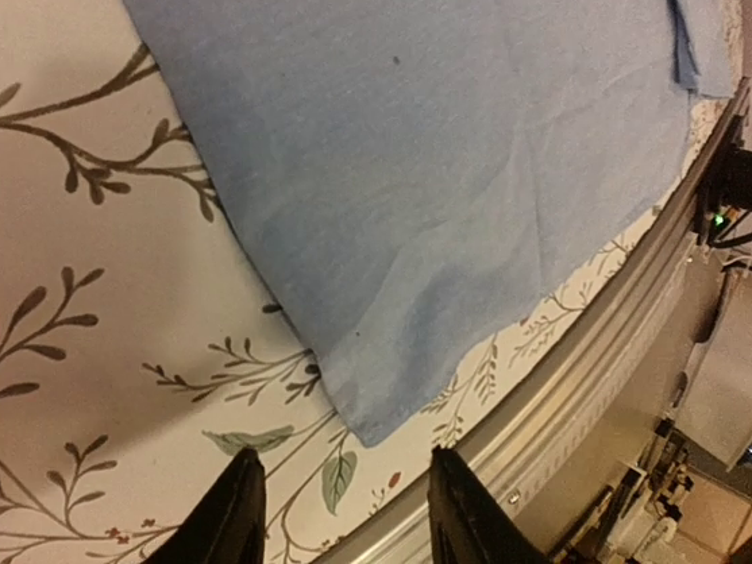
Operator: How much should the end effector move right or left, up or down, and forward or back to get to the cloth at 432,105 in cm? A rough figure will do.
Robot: right 2; up 7; forward 6
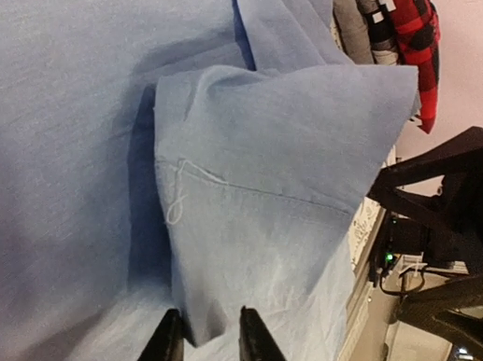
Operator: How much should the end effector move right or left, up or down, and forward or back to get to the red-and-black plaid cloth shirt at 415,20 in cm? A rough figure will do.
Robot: right 23; up 11; forward 26
